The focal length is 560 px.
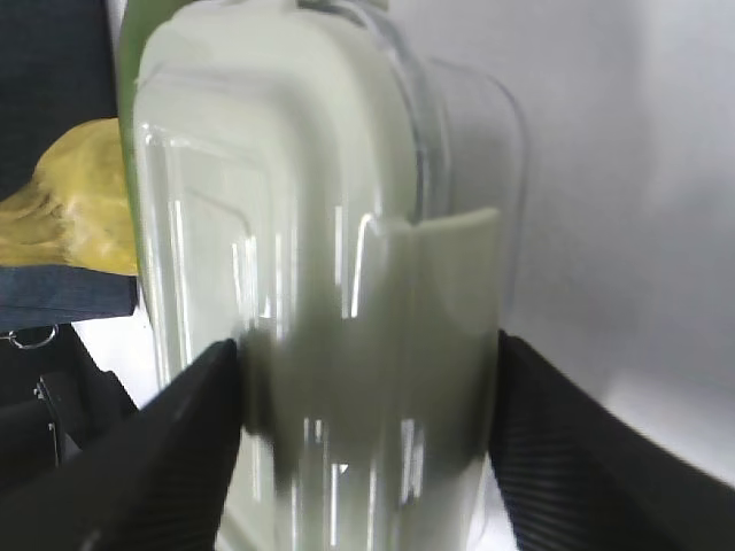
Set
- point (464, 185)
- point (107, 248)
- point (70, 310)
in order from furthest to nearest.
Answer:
point (70, 310), point (107, 248), point (464, 185)

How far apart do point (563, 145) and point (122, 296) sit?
0.33 meters

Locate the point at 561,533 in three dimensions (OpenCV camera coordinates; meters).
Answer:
(0.028, 0.041, 0.084)

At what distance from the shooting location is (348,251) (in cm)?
8.8

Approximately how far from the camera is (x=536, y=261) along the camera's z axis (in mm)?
129

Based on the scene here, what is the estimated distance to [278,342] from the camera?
100 millimetres

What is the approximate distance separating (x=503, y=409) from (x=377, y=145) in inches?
2.27

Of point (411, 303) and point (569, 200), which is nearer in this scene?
point (411, 303)

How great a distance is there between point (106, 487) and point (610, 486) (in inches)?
2.50

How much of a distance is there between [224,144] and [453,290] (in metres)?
0.05

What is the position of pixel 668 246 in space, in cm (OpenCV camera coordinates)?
(5.6, -0.2, 10.6)

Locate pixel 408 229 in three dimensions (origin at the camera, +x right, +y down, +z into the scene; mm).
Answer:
(6, -4, 84)

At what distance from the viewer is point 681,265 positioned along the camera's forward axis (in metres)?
0.10

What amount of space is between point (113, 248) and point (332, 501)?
0.614ft

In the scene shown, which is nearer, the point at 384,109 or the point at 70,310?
the point at 384,109

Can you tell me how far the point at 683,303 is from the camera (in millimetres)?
106

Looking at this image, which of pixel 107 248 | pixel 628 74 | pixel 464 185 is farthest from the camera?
pixel 107 248

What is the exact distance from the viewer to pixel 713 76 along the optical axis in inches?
3.75

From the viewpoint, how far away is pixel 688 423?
109mm

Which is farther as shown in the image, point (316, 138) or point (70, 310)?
point (70, 310)

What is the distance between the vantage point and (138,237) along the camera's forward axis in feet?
0.71

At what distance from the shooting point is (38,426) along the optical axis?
57.5 centimetres
